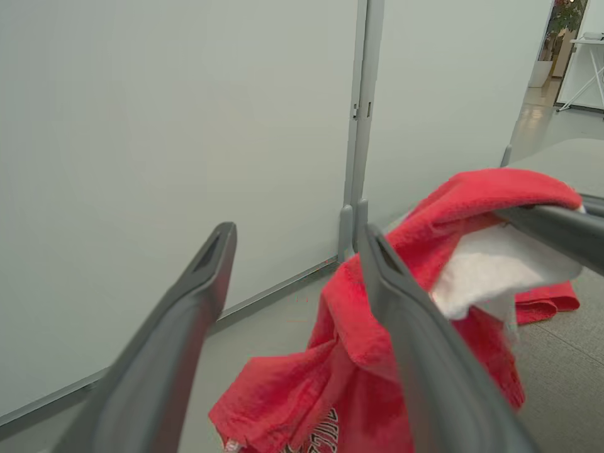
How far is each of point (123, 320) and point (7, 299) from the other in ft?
0.621

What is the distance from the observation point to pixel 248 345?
73.5 centimetres

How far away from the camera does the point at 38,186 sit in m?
0.404

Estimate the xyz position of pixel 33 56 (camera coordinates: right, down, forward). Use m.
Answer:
(-0.330, -0.209, 0.339)

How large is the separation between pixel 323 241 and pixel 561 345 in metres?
0.563

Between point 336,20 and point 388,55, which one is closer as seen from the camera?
point 336,20

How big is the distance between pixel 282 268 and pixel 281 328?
0.489ft

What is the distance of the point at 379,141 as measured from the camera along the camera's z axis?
82.7 centimetres

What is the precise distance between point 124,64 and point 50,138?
145mm

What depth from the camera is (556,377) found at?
0.356 metres

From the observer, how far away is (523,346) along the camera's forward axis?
1.254 feet

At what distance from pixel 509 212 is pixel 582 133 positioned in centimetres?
370.2

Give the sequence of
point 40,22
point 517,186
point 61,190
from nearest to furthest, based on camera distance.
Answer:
point 517,186
point 40,22
point 61,190

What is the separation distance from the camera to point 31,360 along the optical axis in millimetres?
497

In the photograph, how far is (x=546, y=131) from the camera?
2.808 meters

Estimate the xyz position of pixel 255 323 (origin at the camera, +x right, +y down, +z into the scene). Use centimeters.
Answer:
(-11.9, 24.8, 79.2)

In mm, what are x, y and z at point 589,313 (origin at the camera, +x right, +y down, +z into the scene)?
(346, 105, 369)

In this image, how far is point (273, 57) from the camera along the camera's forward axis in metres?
0.541

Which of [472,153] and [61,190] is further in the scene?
[472,153]

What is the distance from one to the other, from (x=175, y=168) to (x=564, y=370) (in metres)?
0.608

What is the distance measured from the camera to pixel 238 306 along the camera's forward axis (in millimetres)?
756

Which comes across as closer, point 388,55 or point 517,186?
point 517,186

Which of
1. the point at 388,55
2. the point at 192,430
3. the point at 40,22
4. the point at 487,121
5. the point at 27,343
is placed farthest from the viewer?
the point at 487,121
